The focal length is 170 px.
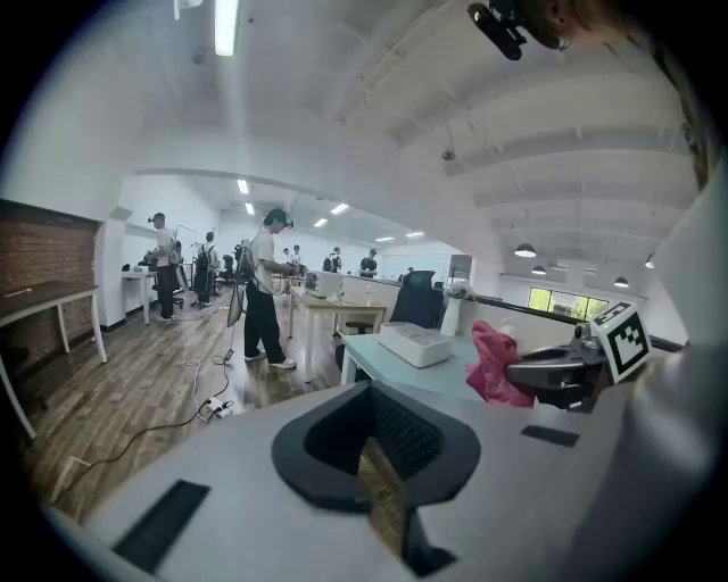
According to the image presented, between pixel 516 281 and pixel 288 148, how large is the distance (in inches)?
274.17

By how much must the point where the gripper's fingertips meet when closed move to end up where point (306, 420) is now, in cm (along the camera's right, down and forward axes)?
(-3.5, 0.5, -4.5)

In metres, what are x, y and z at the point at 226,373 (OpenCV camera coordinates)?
(-1.299, 0.754, 1.251)

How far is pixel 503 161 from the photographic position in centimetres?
215.2

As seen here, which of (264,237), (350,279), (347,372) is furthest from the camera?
(350,279)

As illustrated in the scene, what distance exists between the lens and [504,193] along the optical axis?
119.91 inches

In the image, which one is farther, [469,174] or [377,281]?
[469,174]

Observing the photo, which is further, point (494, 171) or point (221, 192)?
point (221, 192)

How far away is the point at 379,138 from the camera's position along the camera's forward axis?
234.3cm

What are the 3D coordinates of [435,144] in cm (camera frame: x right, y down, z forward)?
(124.9, -270.1, 242.9)

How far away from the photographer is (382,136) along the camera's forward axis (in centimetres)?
235.7

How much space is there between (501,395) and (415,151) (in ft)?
12.709

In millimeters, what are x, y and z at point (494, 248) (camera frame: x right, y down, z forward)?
(4200, -1463, 4798)

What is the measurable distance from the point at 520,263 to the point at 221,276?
9.555 meters

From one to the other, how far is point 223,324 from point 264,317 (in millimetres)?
1596

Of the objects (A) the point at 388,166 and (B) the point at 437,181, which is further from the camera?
(B) the point at 437,181

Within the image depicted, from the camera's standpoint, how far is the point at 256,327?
1.493 m

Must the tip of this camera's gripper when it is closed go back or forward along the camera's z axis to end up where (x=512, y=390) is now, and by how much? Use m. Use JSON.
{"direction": "forward", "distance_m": 0.058}

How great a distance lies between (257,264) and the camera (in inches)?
53.72

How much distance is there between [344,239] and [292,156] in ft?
12.004

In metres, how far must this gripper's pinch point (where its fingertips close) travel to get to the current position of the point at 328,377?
1.693

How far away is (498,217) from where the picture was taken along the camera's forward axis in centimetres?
382.5

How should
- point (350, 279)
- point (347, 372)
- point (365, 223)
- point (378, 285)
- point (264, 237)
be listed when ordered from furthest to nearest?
point (365, 223) → point (350, 279) → point (378, 285) → point (264, 237) → point (347, 372)

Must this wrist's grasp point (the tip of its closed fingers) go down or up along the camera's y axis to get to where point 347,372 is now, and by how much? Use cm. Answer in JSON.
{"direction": "down", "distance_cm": 32.2}

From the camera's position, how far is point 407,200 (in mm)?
3020

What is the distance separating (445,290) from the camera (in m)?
1.001

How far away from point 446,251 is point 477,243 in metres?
1.168
